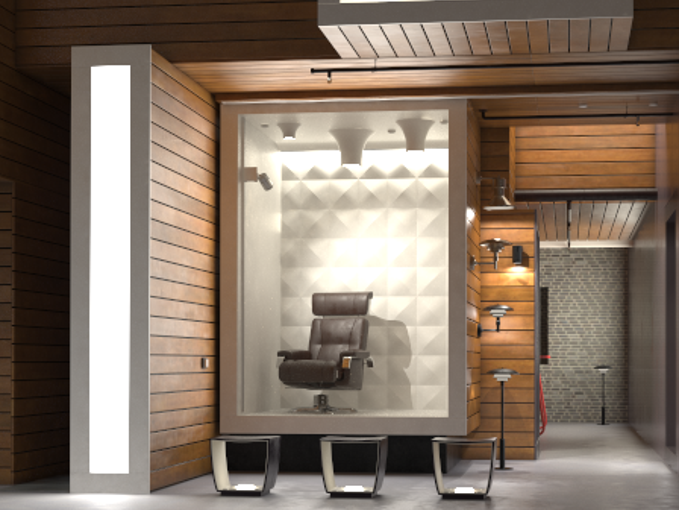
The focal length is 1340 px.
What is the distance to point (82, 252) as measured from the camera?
9389 millimetres

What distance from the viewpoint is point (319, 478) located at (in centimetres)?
1032

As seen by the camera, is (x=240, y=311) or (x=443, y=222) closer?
(x=240, y=311)

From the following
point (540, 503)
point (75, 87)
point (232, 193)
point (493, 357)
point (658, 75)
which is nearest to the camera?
point (540, 503)

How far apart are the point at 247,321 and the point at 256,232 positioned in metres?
0.83

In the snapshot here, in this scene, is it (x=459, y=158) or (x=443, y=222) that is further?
(x=443, y=222)

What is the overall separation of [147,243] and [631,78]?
3.87 meters

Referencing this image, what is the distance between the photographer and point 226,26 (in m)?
9.85

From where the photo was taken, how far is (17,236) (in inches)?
396

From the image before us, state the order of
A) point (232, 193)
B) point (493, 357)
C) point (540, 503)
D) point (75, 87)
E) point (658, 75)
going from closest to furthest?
point (540, 503) < point (75, 87) < point (658, 75) < point (232, 193) < point (493, 357)

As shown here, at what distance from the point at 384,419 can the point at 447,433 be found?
523mm

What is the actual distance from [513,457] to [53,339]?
4.30 metres

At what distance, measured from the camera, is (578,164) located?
539 inches

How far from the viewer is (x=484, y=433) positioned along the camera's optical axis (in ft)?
40.2

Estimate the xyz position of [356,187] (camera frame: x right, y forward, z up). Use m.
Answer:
(0.17, 12.60, 0.62)

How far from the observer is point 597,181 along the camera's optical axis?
44.8 ft

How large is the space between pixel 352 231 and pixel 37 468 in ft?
12.5

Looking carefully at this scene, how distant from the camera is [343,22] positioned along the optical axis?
874 cm

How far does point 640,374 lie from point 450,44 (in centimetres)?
801

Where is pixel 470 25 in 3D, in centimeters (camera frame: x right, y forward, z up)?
(84, 870, 146)

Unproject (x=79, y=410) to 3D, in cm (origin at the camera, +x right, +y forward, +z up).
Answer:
(-179, 931, -108)

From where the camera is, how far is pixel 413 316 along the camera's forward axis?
40.7ft

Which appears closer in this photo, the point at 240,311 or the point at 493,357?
the point at 240,311
